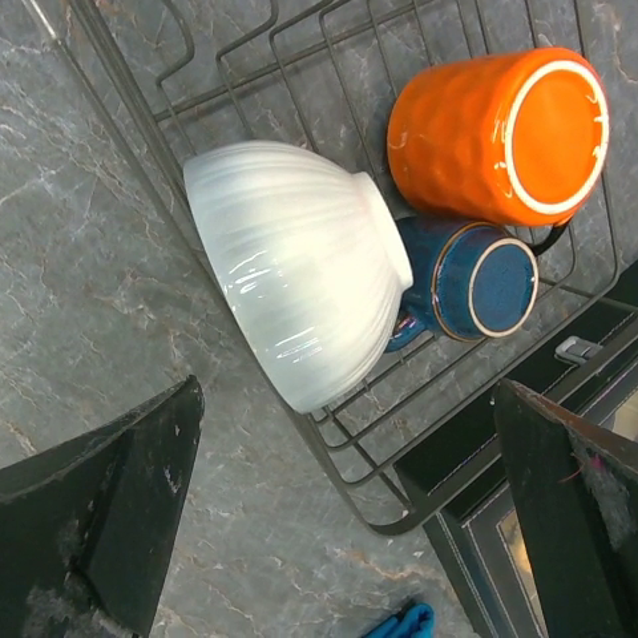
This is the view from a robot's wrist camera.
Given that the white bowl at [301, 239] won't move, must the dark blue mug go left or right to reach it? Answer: left
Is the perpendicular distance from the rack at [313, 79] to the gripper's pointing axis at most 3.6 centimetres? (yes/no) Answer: yes
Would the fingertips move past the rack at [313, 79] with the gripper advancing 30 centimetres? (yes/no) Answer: yes
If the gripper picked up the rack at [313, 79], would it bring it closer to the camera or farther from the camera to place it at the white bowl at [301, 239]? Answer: closer
